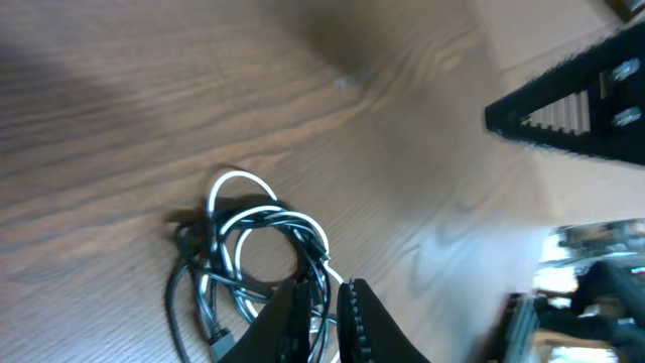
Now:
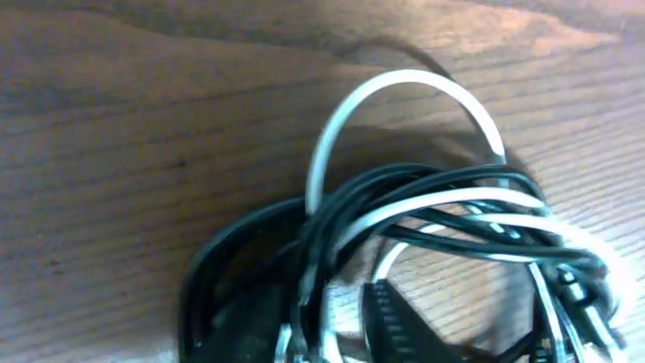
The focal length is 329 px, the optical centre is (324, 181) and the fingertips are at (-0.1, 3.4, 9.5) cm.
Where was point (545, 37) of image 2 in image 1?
[261, 164]
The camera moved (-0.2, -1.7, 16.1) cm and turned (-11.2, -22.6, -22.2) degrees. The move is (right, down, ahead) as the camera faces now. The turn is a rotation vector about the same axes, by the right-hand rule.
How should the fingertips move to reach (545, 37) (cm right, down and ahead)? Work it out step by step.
In image 1: (261, 164)
Lens distortion: small
Without the rotation = (261, 164) rotated by (11.2, 22.6, 22.2) degrees = (414, 100)
Disparity in x = 414 - 545 = -131 px
Pixels from centre = 414 - 324 = 90 px
Depth = (focal length * move right - pixels from centre * move ahead) / disparity = (329 * (-0.2) - 90 * 16.1) / (-131) = (-65.8 - 1449) / (-131) = -1514.8 / (-131) = 11.6 cm
Right of the camera ≈ 7.9 cm
Down from the camera ≈ -5.2 cm
Offset = (right, down, depth) - fingertips = (7.9, -5.2, 11.6) - (-0.1, 3.4, 9.5) = (8.0, -8.6, 2.1) cm
Between the fingers? no
